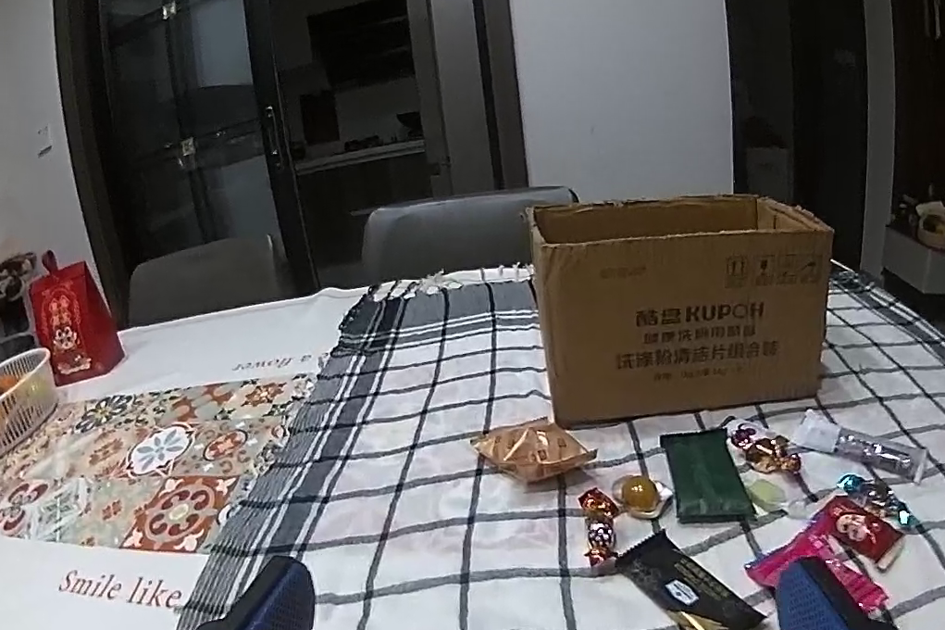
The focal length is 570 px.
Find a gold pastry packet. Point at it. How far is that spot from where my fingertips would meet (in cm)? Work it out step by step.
Where the fingertips would meet: pixel (543, 548), depth ≈ 13.1 cm
Gold pastry packet: pixel (539, 450), depth ≈ 39.1 cm
Ahead = object depth - fingertip depth = 39.1 - 13.1 = 26.0 cm
Right of the fingertips ≈ -0.4 cm
Down from the fingertips ≈ 0.0 cm
Distance = √(ahead² + right² + down²) = √(26.0² + (-0.4)² + 0.0²) = 26.0 cm
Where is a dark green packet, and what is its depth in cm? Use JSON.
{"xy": [702, 478], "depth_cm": 38.0}
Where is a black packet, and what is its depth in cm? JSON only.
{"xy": [691, 593], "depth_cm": 29.5}
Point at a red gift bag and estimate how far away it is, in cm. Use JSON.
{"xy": [75, 320], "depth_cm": 66.7}
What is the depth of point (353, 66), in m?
3.15
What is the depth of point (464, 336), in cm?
65.7
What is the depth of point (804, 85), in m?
2.87
